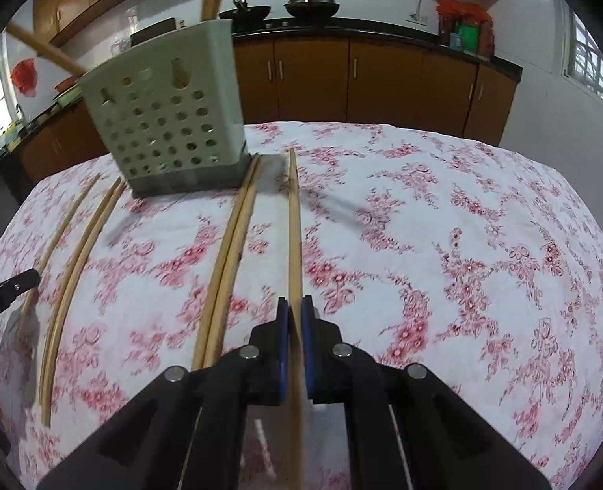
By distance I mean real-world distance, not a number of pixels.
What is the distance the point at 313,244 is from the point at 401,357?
9.3 centimetres

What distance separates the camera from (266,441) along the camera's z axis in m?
0.087

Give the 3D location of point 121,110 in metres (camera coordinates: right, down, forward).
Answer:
(-0.146, -0.110, 0.133)

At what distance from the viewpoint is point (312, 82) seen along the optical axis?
1086 mm

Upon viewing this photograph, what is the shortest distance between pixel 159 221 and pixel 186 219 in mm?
28

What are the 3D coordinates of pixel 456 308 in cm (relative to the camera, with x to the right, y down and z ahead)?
(9.9, 4.0, 12.8)

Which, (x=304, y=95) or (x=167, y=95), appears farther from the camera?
(x=304, y=95)

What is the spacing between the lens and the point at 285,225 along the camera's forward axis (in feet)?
0.580

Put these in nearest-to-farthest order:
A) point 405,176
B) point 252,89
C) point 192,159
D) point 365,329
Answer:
point 365,329
point 192,159
point 405,176
point 252,89

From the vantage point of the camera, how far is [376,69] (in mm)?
999

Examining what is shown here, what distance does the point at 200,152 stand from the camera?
0.180 m

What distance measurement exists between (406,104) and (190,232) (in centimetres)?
144.0

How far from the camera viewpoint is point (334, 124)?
0.288 metres

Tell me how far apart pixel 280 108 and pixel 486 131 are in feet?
4.589

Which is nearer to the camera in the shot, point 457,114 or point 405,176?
point 405,176

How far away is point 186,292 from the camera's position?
0.463ft

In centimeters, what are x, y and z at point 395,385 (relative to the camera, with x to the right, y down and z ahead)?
(3.1, 4.5, 6.4)

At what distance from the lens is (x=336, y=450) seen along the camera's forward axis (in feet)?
0.274

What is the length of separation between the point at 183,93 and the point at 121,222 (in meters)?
0.136

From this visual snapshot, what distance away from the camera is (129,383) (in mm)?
99

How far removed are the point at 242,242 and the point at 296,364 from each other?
91 millimetres

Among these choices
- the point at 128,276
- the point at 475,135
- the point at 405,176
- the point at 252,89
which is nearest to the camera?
the point at 128,276

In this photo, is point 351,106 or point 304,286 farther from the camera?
point 351,106
